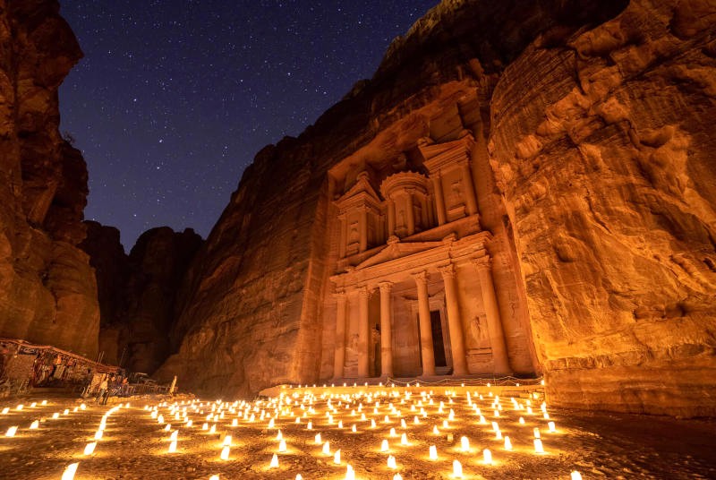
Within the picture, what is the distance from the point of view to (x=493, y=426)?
197 inches

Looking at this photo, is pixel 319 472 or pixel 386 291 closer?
pixel 319 472

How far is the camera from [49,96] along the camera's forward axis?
1606 cm

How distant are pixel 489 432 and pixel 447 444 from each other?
3.55ft

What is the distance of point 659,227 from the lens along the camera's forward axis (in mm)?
5418

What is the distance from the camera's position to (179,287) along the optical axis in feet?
122

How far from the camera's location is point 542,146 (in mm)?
7898

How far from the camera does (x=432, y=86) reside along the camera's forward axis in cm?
2073

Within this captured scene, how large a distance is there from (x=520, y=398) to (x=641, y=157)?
7.26m

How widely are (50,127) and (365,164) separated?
753 inches

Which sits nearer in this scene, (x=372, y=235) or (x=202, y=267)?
(x=372, y=235)

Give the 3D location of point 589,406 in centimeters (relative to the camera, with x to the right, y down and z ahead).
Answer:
(463, 332, 629)

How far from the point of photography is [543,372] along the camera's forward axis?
291 inches

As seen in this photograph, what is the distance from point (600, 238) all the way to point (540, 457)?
15.9 feet

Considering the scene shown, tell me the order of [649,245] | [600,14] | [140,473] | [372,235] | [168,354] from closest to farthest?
[140,473] → [649,245] → [600,14] → [372,235] → [168,354]

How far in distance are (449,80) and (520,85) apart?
42.7 feet

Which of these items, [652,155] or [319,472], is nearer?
[319,472]

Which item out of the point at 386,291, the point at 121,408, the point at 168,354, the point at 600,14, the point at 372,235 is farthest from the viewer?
the point at 168,354

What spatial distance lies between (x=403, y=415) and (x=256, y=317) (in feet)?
50.9

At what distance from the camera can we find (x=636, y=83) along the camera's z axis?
6.01 m

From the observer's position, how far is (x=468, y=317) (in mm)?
15836

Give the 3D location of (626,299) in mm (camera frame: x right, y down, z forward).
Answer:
(5161, 1142, 6031)

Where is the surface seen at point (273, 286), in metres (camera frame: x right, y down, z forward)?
(-5.71, 3.11, 21.22)
